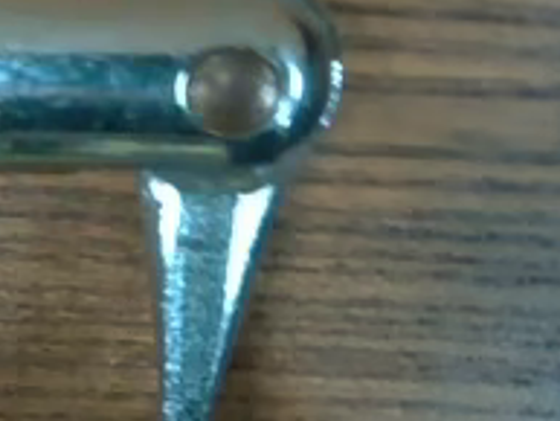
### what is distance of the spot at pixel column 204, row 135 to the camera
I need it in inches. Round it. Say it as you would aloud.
three inches

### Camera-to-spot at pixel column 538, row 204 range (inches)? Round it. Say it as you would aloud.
four inches

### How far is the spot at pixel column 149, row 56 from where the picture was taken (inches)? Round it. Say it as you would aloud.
three inches

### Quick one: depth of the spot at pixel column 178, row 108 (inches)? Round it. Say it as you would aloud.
three inches

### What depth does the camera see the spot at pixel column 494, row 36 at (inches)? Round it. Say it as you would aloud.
three inches

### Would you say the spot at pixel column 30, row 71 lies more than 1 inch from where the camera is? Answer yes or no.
yes

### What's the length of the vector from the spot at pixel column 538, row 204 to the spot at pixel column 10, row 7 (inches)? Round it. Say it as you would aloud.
two inches

